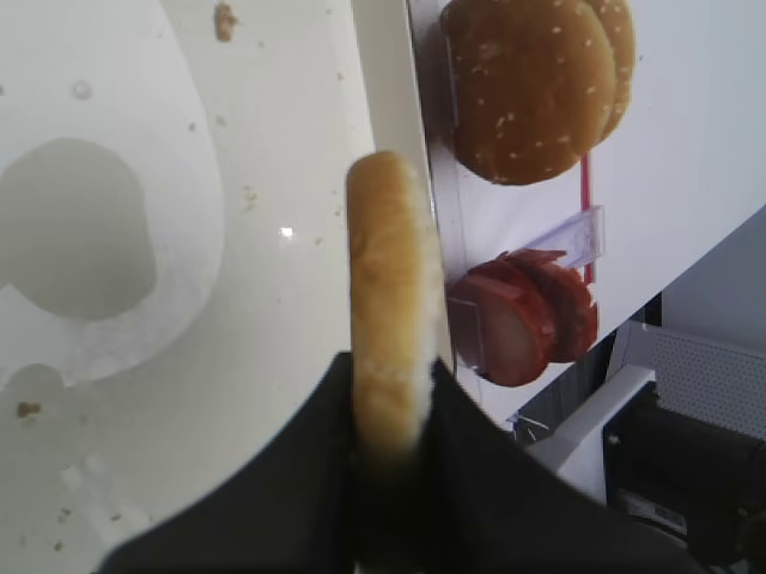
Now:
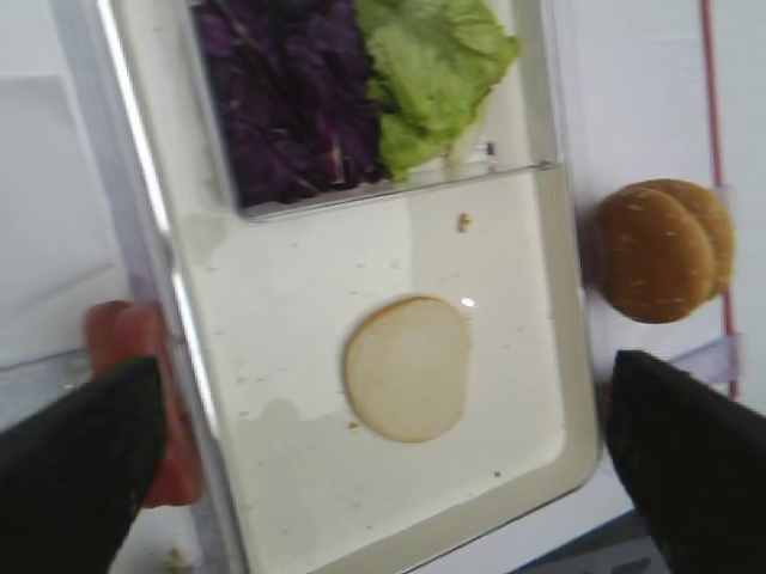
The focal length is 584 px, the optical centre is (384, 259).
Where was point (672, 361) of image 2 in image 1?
[533, 245]
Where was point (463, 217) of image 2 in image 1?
[224, 10]
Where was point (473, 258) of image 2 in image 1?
[251, 91]
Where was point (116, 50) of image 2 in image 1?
out of view
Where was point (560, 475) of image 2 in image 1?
hidden
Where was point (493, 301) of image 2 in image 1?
[294, 168]
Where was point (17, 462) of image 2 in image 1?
on the gripper
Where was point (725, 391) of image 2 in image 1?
[583, 278]
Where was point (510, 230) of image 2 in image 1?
[311, 45]
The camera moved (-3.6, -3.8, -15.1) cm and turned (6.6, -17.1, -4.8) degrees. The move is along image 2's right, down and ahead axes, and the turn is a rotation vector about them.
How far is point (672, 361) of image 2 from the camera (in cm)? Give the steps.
Same point in image 1: (533, 245)
Lens distortion: small
Without the rotation = (533, 245) rotated by (-6.6, 17.1, 4.8) degrees = (740, 338)
Parallax in x = 740 - 672 = 68 px
Pixels from centre = 740 - 384 = 356 px
Depth = (focal length * move right - pixels from centre * move ahead) / parallax = (584 * (-3.6) - 356 * (-15.1)) / 68 = (-2102.4 - (-5375.6)) / 68 = 3273.2 / 68 = 48.1 cm
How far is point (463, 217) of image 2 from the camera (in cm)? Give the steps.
Same point in image 1: (224, 10)
Lens distortion: small
Without the rotation = (224, 10) rotated by (-6.6, 17.1, 4.8) degrees = (422, 88)
Parallax in y = 88 - 217 = -129 px
Pixels from centre = 88 - 259 = -171 px
Depth = (focal length * move down - pixels from centre * move ahead) / parallax = (584 * (-3.8) - (-171) * (-15.1)) / (-129) = (-2219.2 - 2582.1) / (-129) = -4801.3 / (-129) = 37.2 cm
